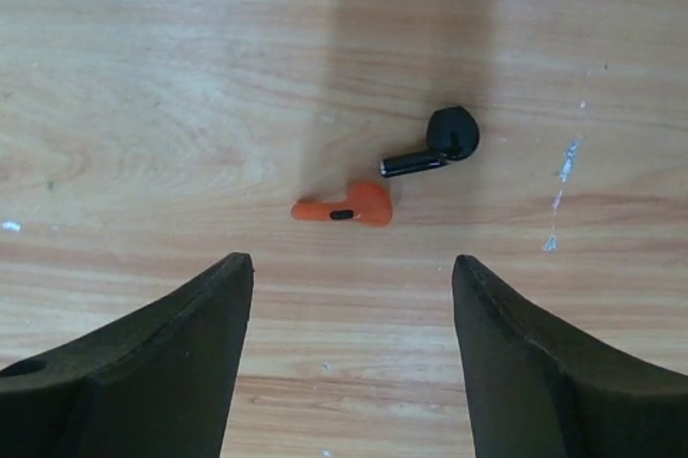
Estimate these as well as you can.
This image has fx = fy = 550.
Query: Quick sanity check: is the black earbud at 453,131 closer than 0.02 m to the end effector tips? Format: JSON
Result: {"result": false}
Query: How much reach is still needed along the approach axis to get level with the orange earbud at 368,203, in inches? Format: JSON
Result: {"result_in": 1.2}
